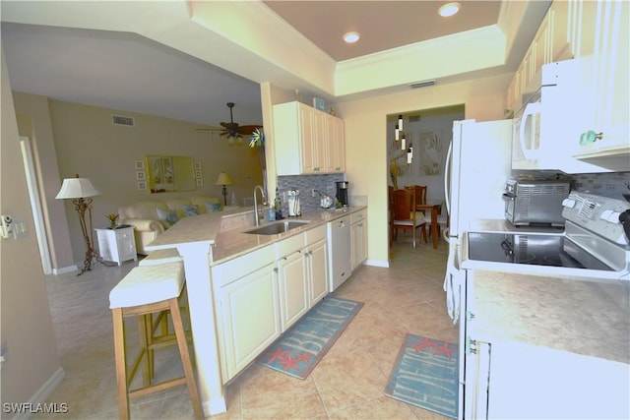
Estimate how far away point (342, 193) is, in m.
3.857
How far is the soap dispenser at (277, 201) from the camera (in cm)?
300.2
